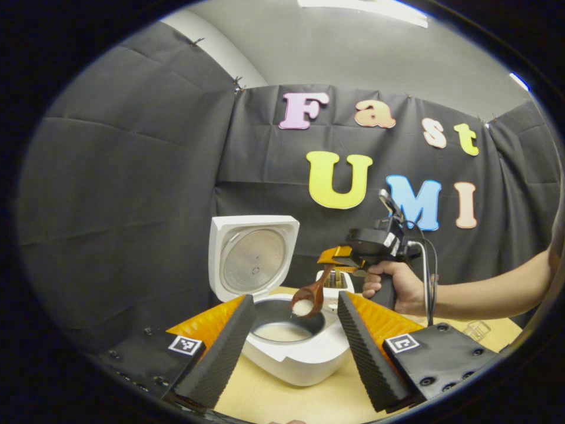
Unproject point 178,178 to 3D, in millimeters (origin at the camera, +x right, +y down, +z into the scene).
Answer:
(-500, -185, 789)

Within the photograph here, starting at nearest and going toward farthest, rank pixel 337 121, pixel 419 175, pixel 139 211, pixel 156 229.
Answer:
pixel 139 211 < pixel 156 229 < pixel 419 175 < pixel 337 121

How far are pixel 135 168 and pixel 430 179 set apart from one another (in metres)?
1.44

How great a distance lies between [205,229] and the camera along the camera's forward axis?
98.0 centimetres

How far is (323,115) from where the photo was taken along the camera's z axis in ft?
3.12

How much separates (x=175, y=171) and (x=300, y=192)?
646 mm

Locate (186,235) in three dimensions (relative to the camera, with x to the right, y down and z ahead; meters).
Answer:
(-0.489, 0.133, 0.855)

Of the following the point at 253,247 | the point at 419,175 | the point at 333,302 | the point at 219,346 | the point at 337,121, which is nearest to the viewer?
the point at 219,346

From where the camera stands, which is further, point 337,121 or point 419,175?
point 337,121

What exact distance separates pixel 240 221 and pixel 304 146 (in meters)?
0.76

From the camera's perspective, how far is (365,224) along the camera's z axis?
2.968 ft

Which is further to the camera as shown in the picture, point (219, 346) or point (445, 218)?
point (445, 218)

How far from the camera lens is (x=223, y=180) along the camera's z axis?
1051 millimetres

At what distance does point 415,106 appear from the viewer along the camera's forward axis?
2.626 feet

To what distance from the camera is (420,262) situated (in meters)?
0.80

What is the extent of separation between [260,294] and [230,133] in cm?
103.0

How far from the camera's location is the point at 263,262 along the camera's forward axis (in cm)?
48.6

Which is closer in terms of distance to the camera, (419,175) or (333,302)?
(333,302)

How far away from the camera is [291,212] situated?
98.0 cm

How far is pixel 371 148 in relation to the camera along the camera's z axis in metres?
0.90

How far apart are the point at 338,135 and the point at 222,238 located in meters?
0.91

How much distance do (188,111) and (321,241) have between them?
1.05m

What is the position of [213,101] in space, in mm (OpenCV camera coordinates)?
(-425, -751, 888)
